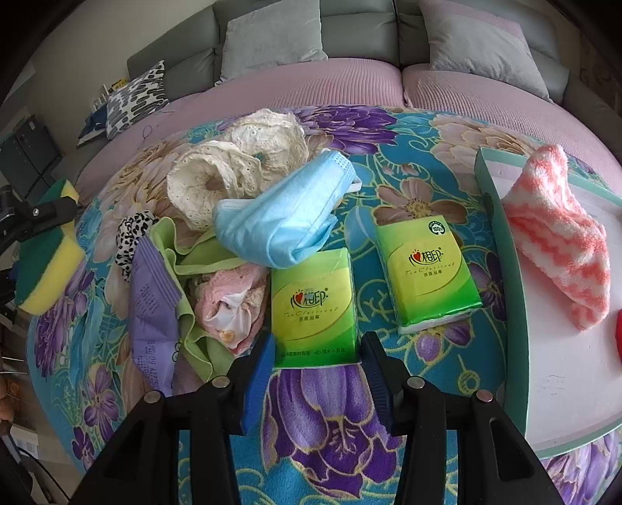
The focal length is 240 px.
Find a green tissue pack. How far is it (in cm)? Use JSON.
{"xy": [312, 306], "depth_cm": 11.9}
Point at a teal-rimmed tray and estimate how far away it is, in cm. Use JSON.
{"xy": [517, 330], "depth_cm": 9.2}
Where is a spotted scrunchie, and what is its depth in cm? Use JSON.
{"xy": [130, 237], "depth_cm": 16.8}
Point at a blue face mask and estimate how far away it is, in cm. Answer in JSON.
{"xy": [283, 218], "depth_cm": 11.3}
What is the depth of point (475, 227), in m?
0.15
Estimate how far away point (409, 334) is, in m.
0.12
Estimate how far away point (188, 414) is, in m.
0.06
